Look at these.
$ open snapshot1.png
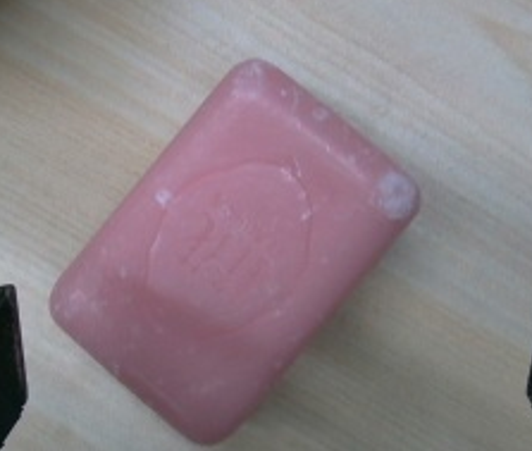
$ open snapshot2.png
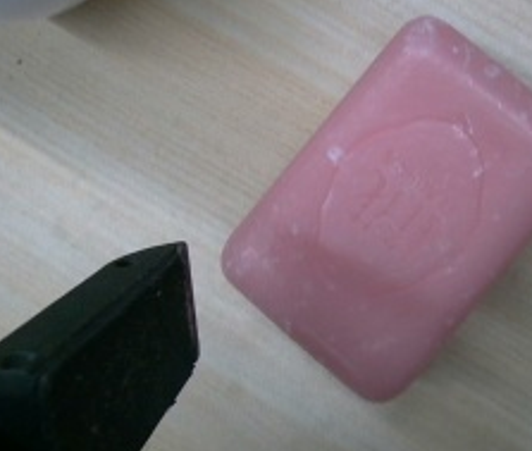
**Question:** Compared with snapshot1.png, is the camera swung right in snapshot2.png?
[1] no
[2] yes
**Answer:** 1

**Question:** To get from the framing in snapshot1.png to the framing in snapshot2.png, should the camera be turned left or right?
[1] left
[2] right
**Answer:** 1

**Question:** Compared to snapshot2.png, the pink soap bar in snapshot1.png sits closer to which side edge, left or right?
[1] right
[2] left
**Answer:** 2

